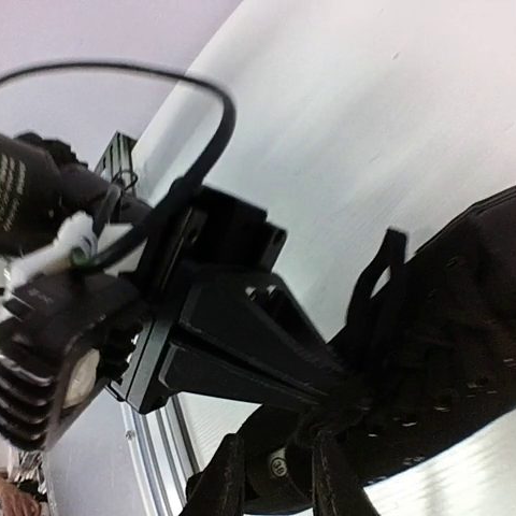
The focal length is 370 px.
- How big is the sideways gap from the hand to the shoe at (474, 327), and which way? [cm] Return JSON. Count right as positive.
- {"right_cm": 7.1}
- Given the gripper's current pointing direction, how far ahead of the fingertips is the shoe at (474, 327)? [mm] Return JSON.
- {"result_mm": 39}
